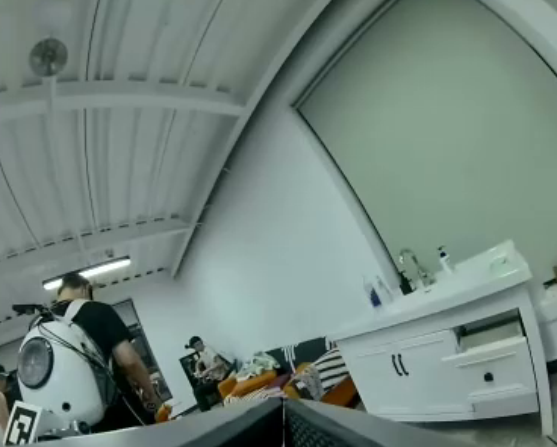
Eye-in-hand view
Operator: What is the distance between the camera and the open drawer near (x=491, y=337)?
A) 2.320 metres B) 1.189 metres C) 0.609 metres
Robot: C
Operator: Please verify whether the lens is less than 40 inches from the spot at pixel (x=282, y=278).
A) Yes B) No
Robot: B
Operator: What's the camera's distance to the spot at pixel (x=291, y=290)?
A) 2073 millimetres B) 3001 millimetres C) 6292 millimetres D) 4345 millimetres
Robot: A
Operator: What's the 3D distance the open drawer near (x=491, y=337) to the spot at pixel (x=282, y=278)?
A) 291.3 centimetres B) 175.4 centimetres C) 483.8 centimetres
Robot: B
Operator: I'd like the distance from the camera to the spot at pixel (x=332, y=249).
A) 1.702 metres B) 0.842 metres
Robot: A
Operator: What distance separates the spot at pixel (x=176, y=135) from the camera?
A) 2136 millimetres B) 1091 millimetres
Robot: A
